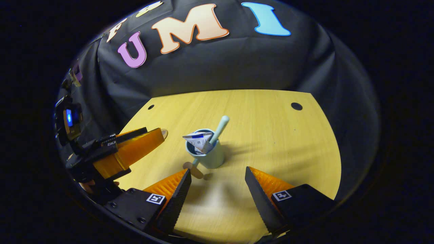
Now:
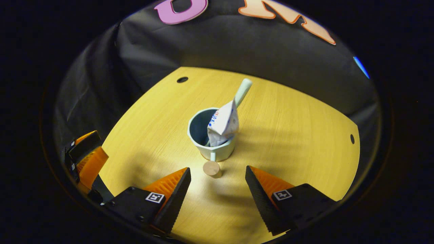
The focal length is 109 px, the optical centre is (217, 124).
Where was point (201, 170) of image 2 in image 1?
hidden
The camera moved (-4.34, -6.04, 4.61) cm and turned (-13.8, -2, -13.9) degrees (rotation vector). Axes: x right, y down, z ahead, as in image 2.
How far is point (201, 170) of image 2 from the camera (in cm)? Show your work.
In image 1: hidden, so can't triangulate
Depth by eye ≈ 26.0 cm
